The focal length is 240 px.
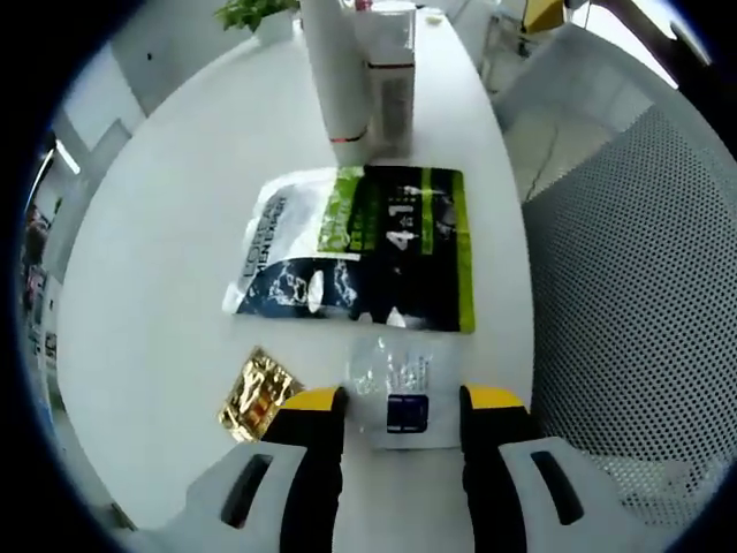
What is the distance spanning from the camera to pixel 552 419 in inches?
4.44

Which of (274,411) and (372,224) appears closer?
(274,411)

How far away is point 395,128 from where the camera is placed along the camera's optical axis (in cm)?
14.7

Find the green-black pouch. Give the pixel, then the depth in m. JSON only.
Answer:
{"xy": [379, 248], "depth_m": 0.146}

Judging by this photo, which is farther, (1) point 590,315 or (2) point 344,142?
(2) point 344,142

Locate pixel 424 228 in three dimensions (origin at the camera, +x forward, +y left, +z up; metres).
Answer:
(0.151, -0.020, 0.035)

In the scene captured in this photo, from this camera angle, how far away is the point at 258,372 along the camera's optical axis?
12.5 centimetres

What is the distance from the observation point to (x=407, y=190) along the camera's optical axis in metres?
0.162

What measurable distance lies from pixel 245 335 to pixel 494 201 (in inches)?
7.70

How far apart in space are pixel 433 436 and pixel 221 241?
20.1 centimetres

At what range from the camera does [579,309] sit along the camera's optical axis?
123mm

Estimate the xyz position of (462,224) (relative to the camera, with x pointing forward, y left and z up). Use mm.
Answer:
(154, -46, 39)

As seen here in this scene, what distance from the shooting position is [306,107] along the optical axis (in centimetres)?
21.4

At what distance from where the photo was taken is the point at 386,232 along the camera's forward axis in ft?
0.492

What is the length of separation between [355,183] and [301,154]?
0.232 feet

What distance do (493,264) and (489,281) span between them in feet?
0.040

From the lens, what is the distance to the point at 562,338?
0.422 ft
